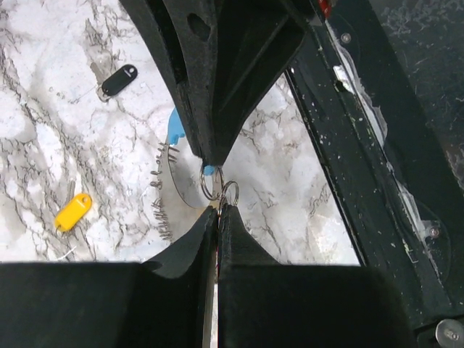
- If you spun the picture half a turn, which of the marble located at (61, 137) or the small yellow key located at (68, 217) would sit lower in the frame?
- the marble
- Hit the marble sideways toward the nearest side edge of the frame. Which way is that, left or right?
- left
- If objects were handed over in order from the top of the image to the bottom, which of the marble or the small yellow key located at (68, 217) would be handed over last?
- the small yellow key
